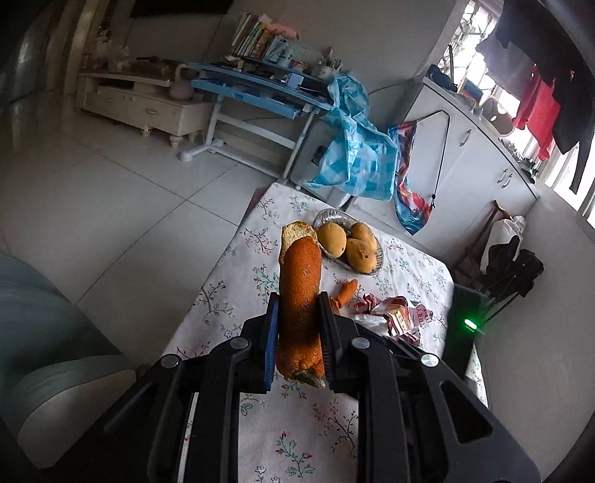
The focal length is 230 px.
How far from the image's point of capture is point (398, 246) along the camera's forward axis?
0.491 meters

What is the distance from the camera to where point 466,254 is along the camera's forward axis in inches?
50.51

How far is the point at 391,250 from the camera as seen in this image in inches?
18.37

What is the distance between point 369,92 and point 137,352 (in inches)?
64.55

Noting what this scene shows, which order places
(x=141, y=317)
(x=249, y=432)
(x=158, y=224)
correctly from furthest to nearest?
1. (x=158, y=224)
2. (x=141, y=317)
3. (x=249, y=432)

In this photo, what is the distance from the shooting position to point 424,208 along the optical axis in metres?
1.202

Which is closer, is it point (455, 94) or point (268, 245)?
point (268, 245)

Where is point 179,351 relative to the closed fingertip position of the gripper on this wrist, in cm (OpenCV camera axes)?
(-11.3, 7.2, 5.3)

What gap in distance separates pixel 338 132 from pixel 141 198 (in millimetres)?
1019

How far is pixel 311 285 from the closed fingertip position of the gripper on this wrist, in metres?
0.022

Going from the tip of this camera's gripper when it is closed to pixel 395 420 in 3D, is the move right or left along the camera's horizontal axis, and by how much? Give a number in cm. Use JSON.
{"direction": "right", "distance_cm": 2.5}

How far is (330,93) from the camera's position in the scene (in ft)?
3.201

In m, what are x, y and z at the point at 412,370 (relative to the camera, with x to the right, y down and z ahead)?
(0.041, 0.046, 0.064)

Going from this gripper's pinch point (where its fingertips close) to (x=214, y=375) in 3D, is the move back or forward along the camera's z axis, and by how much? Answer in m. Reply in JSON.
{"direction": "back", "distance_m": 0.072}

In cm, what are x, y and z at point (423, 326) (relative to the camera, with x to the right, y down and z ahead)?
(22.3, 14.9, 33.8)

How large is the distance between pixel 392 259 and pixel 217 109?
1357mm

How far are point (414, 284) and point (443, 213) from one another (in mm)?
1104

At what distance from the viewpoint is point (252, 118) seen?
132.6cm

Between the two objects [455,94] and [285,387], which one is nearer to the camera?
[285,387]

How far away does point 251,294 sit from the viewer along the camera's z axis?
0.258 m

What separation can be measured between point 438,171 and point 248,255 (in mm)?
1264

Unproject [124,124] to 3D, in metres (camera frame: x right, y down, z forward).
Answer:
(-1.349, -0.917, 1.239)

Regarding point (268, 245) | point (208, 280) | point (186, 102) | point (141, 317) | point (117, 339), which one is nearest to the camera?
point (208, 280)

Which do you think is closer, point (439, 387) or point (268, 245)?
point (439, 387)

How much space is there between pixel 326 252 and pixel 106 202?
0.986 metres

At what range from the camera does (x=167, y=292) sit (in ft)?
2.079

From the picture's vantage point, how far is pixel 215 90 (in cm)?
85.0
